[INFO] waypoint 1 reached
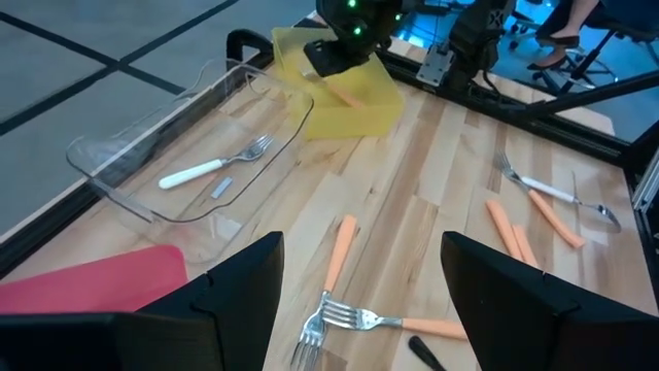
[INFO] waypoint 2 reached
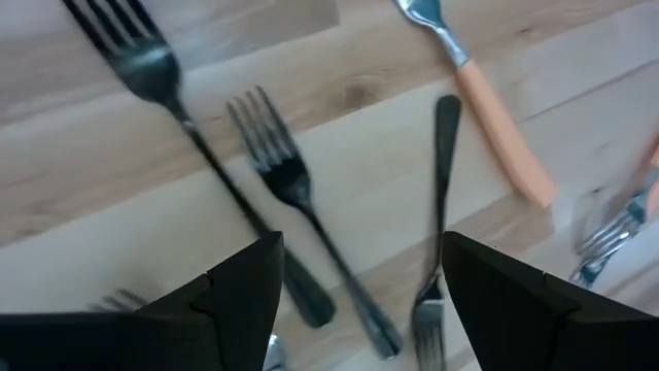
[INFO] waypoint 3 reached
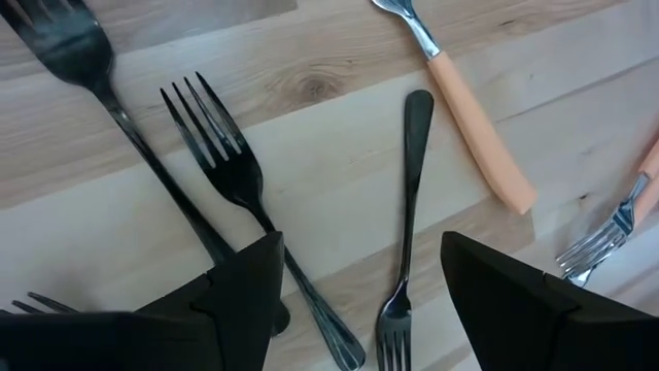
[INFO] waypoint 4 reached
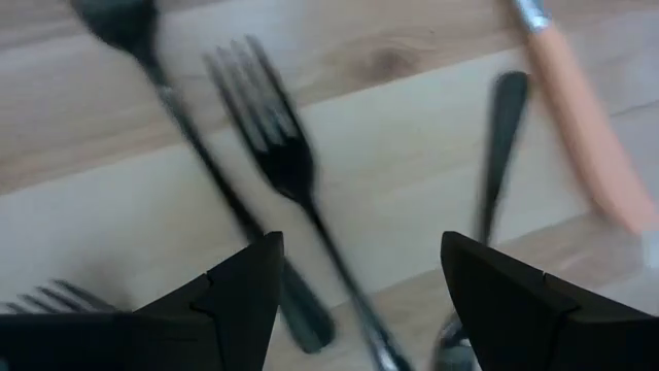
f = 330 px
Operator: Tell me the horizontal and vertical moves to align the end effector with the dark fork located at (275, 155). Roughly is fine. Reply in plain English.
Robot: Needs 3 centimeters to the left and 2 centimeters up to point at the dark fork located at (275, 155).
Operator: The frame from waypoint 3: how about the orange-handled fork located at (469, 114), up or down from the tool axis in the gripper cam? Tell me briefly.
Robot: Needs to go up.
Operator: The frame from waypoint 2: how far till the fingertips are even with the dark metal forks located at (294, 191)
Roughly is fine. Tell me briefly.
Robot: Around 6 centimeters to go.
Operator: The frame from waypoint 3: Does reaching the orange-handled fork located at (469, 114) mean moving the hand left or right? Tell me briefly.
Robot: Right, no doubt.
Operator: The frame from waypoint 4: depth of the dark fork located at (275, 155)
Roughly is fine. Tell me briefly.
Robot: 13 centimeters or so.
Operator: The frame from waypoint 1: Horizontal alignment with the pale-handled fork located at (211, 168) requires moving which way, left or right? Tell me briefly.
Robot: I'm going with left.
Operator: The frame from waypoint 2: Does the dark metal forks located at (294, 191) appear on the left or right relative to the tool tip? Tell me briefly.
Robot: I'd say left.
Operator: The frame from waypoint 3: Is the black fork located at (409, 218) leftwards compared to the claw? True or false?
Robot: False
